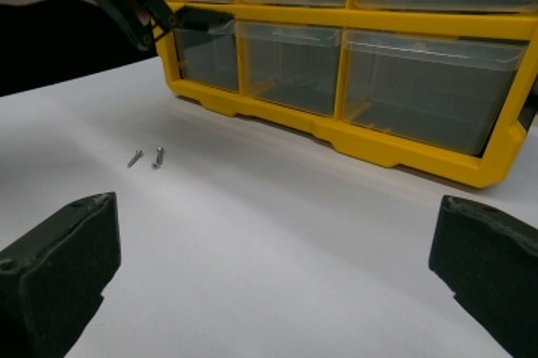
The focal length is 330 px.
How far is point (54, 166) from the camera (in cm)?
32.1
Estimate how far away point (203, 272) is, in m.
0.197
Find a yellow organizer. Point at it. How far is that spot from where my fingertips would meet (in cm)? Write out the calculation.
Where the fingertips would meet: pixel (267, 197), depth ≈ 11.2 cm
Yellow organizer: pixel (404, 84), depth ≈ 24.9 cm
Forward = object depth − fingertip depth = 24.9 − 11.2 = 13.7 cm
Right of the fingertips ≈ 11.6 cm
Down from the fingertips ≈ -7.9 cm
Total distance = √(forward² + right² + down²) = √(13.7² + 11.6² + (-7.9)²) = 19.6 cm
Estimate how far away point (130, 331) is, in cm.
16.9
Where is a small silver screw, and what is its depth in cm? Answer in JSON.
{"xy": [139, 152], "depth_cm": 32.2}
